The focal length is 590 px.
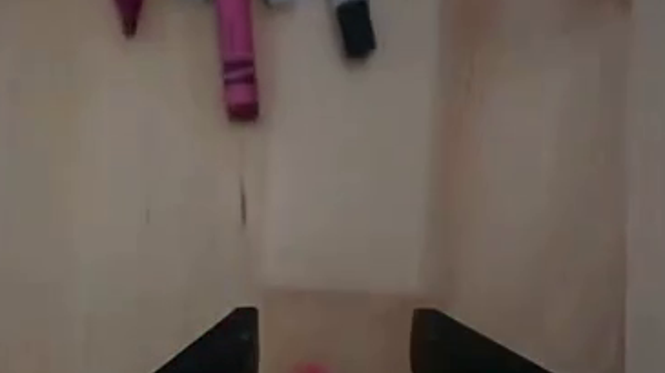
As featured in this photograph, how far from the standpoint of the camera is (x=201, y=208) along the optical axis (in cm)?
14.6

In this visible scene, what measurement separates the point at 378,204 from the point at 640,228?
67 mm

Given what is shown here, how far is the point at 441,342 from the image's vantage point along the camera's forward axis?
9.1cm

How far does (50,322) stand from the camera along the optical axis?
13.8 centimetres

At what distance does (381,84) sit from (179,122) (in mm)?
52

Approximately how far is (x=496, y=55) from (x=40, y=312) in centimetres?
13.2

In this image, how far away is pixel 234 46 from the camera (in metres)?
0.147

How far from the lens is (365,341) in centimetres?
14.4

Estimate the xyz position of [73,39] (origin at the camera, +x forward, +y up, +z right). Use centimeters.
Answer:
(15.0, 3.8, -6.7)

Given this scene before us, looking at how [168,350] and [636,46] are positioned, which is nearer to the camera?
[168,350]

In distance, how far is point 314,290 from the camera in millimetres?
145

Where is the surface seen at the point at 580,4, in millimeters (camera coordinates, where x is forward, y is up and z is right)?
(163, 47, 64)

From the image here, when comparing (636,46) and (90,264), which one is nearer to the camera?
(90,264)

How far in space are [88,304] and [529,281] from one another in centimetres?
11.0

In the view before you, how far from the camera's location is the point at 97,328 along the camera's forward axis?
0.139m

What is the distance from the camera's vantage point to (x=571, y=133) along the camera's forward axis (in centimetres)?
15.7

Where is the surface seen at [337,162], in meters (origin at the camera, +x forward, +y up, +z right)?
(0.150, 0.006, 0.001)

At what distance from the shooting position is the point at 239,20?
0.148 metres

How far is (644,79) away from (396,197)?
72mm

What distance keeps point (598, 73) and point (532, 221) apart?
0.139ft

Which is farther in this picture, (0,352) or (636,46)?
(636,46)
